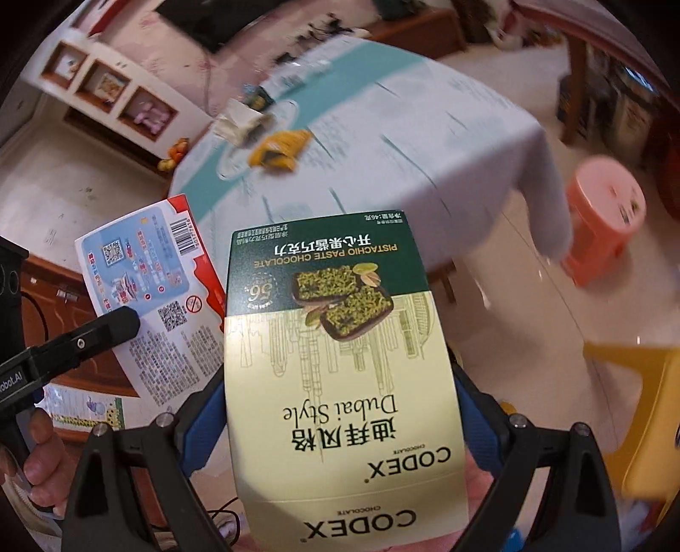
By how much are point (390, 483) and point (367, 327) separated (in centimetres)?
6.2

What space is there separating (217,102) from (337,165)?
1.784 metres

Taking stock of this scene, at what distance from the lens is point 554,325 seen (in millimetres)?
600

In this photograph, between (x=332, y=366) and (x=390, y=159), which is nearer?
(x=332, y=366)

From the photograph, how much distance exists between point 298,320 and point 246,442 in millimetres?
53

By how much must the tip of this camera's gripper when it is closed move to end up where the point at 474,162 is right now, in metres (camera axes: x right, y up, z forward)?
(0.117, 0.152, 0.058)

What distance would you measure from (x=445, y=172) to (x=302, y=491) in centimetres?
24.2

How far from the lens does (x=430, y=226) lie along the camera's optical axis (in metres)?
0.238

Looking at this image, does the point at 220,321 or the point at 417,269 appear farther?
the point at 220,321

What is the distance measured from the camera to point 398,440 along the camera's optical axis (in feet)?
0.268

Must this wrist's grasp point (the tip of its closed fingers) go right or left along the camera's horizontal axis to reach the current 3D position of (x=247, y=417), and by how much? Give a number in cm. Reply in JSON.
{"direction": "left", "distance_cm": 3.6}

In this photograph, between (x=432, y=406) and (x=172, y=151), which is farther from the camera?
(x=172, y=151)

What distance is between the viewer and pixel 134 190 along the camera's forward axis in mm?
2161

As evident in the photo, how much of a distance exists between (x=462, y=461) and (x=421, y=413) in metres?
0.028

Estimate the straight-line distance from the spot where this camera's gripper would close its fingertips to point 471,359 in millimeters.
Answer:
725

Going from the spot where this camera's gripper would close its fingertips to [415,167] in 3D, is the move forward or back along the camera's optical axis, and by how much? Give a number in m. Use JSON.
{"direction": "forward", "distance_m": 0.086}

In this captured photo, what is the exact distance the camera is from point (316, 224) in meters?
0.126

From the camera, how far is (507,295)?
70.4 cm

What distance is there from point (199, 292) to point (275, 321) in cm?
6.9

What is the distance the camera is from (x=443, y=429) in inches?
3.29

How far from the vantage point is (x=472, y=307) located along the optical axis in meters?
0.752

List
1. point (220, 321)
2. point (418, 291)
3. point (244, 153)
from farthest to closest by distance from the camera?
point (244, 153) > point (220, 321) > point (418, 291)

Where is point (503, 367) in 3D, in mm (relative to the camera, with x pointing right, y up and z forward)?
(493, -225, 653)

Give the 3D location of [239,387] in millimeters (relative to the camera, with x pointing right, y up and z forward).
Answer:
(-39, -37, 91)

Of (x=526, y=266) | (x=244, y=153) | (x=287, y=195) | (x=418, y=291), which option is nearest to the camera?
(x=418, y=291)

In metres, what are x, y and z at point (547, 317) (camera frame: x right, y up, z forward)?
(0.640, -0.077, 0.619)

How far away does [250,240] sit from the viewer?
122mm
